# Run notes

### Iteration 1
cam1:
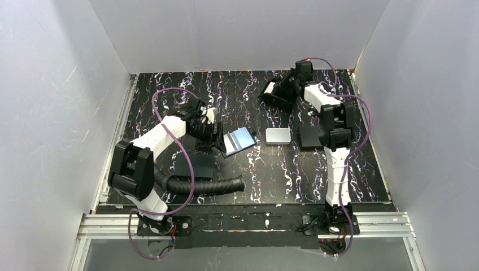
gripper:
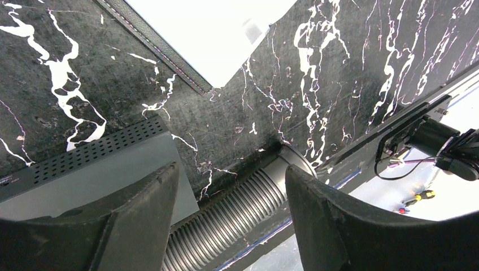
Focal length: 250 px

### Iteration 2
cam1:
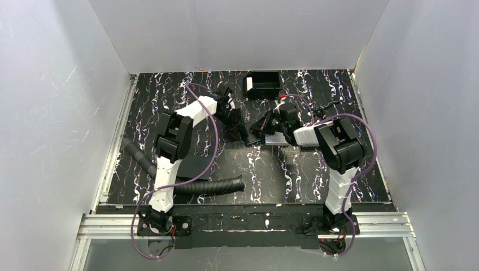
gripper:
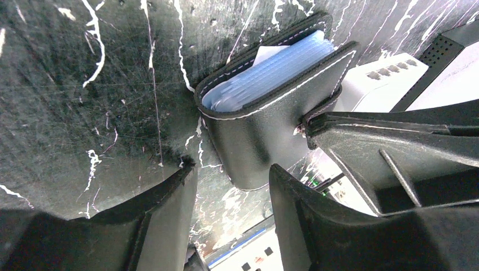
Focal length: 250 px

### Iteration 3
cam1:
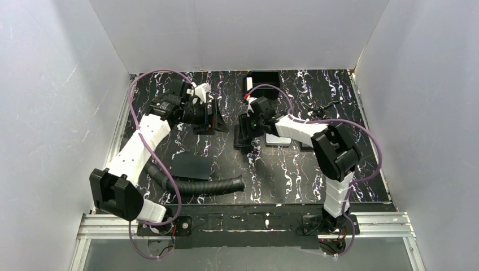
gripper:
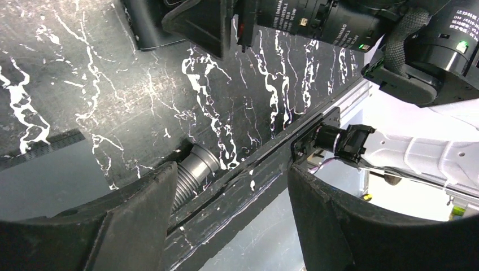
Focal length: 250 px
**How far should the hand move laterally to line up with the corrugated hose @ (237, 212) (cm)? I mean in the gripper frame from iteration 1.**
0.5cm to the right.

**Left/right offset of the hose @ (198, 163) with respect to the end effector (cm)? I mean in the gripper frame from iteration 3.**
5.0cm to the left.

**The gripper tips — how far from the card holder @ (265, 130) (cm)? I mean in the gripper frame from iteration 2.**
4.5cm.

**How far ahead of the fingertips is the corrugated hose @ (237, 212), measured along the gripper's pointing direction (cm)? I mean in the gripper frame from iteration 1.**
1.9cm.

